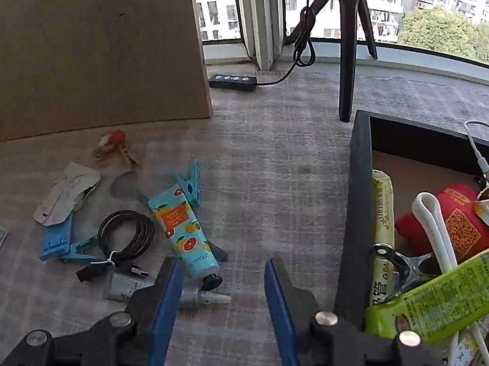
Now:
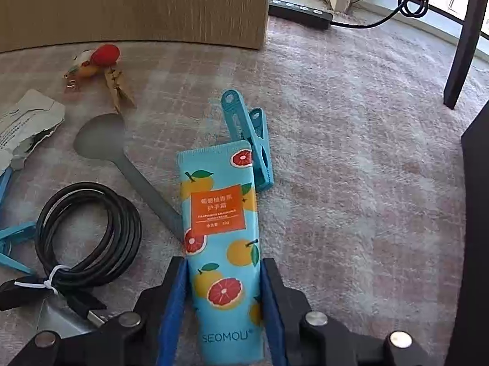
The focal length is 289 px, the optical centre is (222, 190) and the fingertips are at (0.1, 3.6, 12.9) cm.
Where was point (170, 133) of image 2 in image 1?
[163, 177]
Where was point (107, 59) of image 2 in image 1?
[118, 139]
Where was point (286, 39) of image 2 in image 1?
[226, 105]
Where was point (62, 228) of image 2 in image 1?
[113, 234]
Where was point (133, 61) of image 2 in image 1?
[134, 138]
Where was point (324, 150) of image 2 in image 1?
[245, 172]
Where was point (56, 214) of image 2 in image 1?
[108, 228]
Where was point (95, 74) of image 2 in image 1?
[113, 149]
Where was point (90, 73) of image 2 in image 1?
[110, 149]
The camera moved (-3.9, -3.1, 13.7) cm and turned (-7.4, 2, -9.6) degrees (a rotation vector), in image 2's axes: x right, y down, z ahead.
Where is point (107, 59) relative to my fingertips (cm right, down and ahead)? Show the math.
Match in image 1: (118, 139)
Lens distortion: too large to triangulate
Depth ≈ 17.8 cm
Right of the camera ≈ -8.1 cm
Down from the camera ≈ -9.4 cm
From the fingertips = (right, down, depth) - fingertips = (-8.1, -9.4, 17.8) - (0.1, 3.6, 12.9) = (-8.2, -13.0, 4.9) cm
Is that point where the fingertips would close? no
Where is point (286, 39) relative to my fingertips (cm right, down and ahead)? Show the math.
Match in image 1: (226, 105)
Lens distortion: too large to triangulate
Depth ≈ 21.4 cm
Right of the camera ≈ 5.4 cm
Down from the camera ≈ -12.7 cm
From the fingertips = (right, down, depth) - fingertips = (5.4, -12.7, 21.4) - (0.1, 3.6, 12.9) = (5.3, -16.3, 8.5) cm
Is that point where the fingertips would close? no
